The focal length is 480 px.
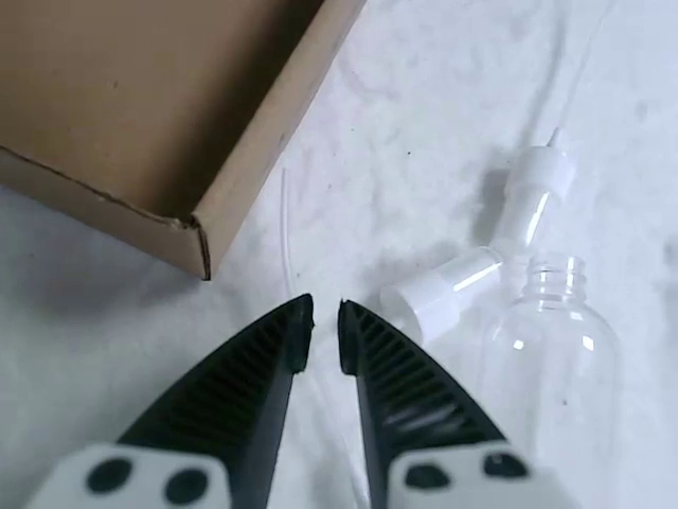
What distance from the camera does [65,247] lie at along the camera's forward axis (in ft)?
0.548

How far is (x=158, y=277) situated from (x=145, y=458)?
10.3 cm

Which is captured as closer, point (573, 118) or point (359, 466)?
point (359, 466)

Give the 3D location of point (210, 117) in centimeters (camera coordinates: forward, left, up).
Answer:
(19.2, 5.5, 5.5)

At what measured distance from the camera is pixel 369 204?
0.201m

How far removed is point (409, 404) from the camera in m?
0.094

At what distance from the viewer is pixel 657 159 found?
250mm

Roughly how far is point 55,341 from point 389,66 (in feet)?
0.584

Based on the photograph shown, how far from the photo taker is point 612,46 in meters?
0.266

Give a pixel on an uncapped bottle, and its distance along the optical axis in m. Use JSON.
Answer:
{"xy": [550, 351], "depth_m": 0.198}

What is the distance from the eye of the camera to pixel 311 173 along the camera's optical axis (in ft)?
0.651

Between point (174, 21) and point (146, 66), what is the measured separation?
25mm

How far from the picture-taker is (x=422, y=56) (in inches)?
9.10

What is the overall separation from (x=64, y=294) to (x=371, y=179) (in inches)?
4.86

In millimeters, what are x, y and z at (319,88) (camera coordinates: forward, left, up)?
(212, 12, 74)

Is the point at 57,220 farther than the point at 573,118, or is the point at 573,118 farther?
the point at 573,118

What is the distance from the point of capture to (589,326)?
20.6 cm
